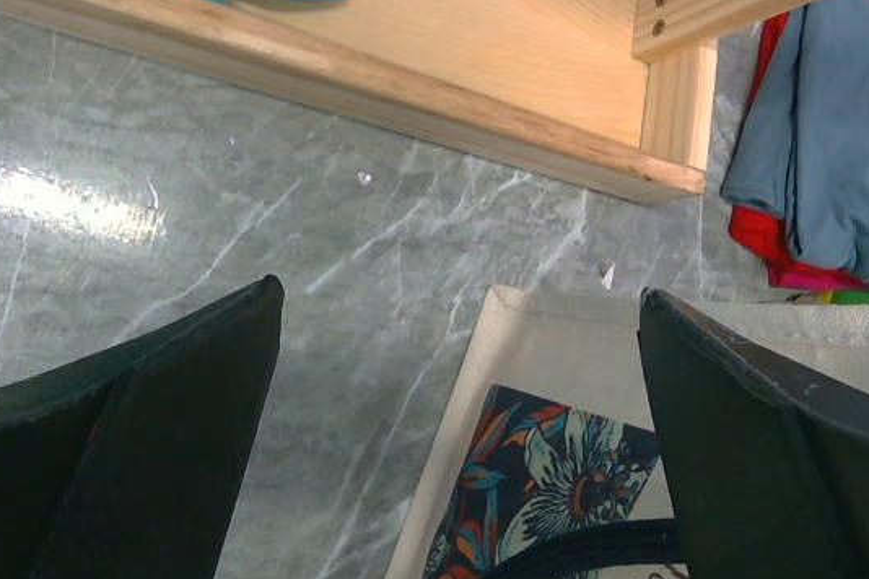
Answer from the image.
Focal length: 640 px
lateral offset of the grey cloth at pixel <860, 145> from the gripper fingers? right: 28.9 cm
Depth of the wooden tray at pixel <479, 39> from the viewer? about 37.7 cm
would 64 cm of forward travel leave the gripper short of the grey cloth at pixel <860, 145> no
